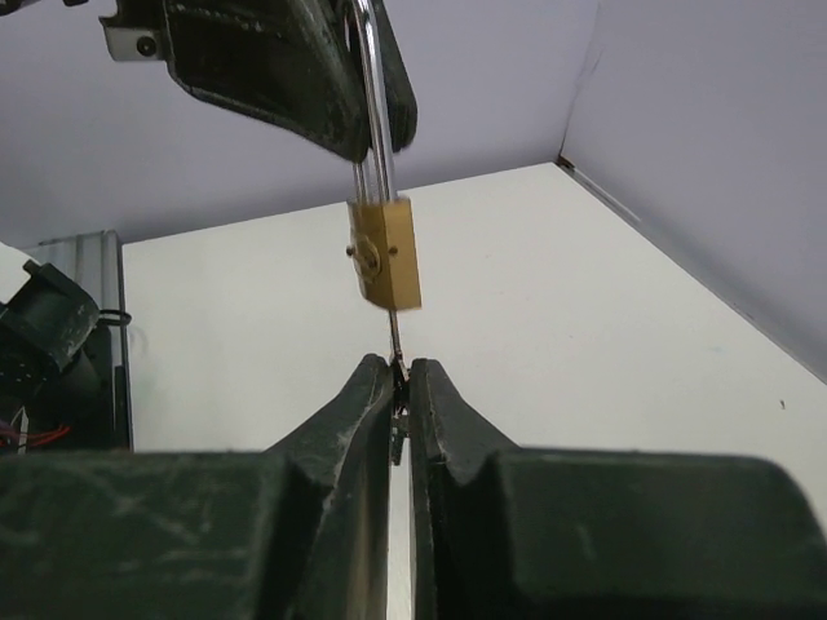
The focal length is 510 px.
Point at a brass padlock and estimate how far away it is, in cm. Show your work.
Pixel: (383, 244)
Edges: (376, 204), (388, 309)
Size in the image = sqrt((388 - 376)^2 + (309 - 204)^2) = 106 px
Physical size ≈ 2.6 cm
Depth = focal length * physical size / size in the image = 510 * 2.6 / 106 = 12.5 cm
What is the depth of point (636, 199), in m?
0.79
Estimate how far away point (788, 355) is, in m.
0.58
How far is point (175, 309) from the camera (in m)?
0.59
